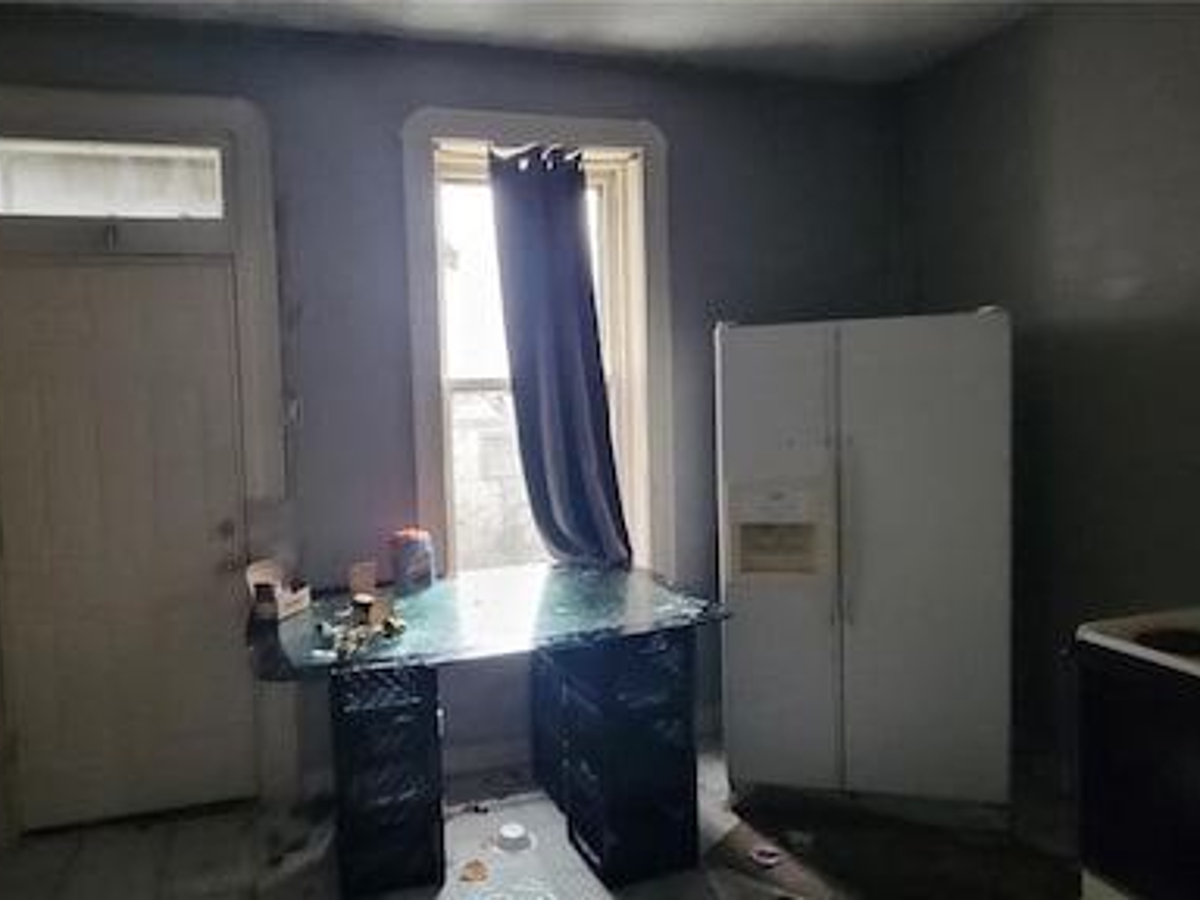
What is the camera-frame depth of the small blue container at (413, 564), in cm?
287.1
